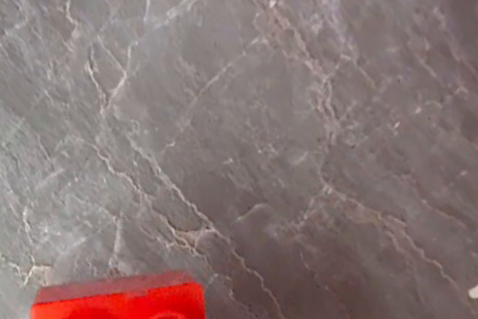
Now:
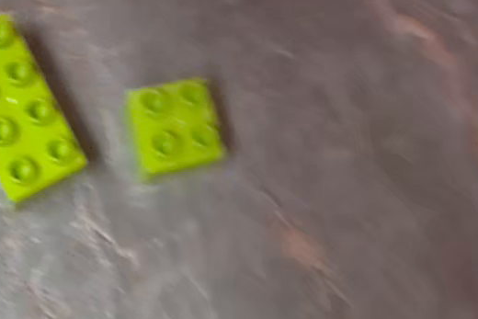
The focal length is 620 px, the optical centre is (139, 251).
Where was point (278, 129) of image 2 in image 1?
out of view
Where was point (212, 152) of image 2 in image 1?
out of view
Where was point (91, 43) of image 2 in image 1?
out of view
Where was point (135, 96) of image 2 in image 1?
out of view
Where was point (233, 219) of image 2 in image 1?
out of view
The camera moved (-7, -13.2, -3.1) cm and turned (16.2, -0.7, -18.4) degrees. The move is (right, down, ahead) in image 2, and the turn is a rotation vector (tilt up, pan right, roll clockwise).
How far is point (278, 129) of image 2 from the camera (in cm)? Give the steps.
Match in image 1: out of view, so can't triangulate
Depth ≈ 26.9 cm
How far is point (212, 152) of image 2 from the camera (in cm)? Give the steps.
Match in image 1: out of view, so can't triangulate
Depth ≈ 24.2 cm
